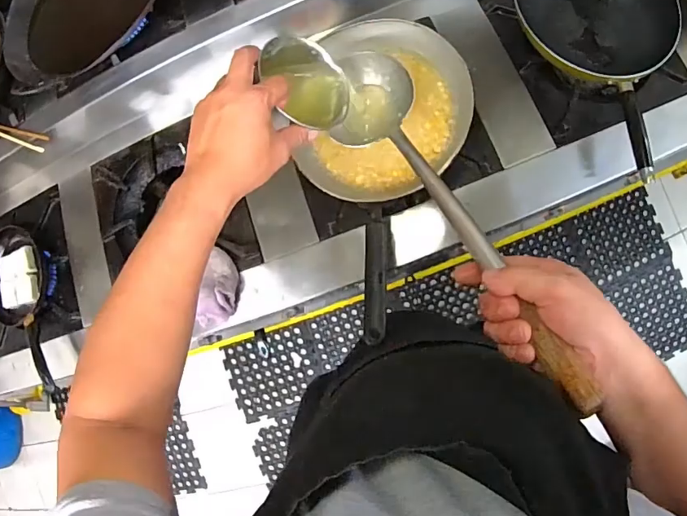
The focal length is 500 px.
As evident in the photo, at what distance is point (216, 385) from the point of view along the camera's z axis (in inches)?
64.69

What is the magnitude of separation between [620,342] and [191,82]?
89.0 centimetres

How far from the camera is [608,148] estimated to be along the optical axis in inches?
29.16

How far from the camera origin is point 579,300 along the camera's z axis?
1.172ft

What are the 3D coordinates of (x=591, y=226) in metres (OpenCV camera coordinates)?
(0.792, -0.083, 1.460)

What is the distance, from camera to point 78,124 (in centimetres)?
89.0

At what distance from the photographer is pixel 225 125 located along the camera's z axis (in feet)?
1.432

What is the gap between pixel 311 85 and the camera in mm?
581

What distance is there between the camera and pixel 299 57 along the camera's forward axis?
0.560 meters

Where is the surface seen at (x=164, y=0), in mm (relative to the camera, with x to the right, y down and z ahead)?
(-331, -456, 778)

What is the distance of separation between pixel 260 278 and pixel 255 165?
1.238ft

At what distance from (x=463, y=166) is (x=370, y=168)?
0.481 feet

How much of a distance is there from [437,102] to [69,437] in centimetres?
64.3

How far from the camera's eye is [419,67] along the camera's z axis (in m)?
0.734

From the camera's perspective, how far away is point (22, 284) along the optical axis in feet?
2.860

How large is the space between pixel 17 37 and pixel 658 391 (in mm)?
1132

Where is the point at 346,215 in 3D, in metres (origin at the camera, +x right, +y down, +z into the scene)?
(0.005, -0.065, 0.769)

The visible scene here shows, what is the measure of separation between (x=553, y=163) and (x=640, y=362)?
1.629 feet
